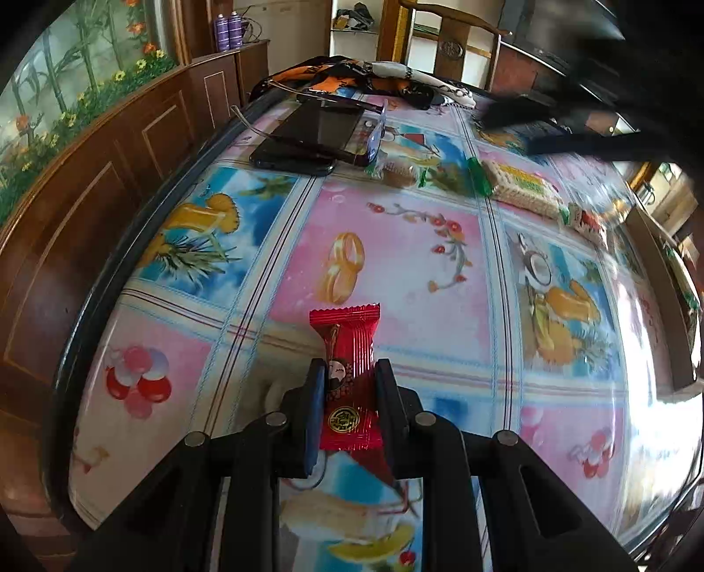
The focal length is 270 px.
(1) How far into the scene is the surface at (542,427), counting from the camera?
[a] 0.119 meters
[b] 0.246 meters
Solution: [a] 0.119 meters
(2) Where along the depth axis is the surface at (228,181), counting from the camera?
[a] 0.197 meters
[b] 0.112 meters
[c] 0.346 meters
[d] 0.063 meters
Solution: [a] 0.197 meters
(3) How far from the surface at (542,427) is the surface at (228,181)?
[a] 0.134 meters
[b] 0.062 meters
[c] 0.291 meters
[d] 0.029 meters
Solution: [c] 0.291 meters
(4) Identify the one closer to the camera: the surface at (462,336) or the surface at (152,180).
[a] the surface at (152,180)
[b] the surface at (462,336)
Solution: [b] the surface at (462,336)
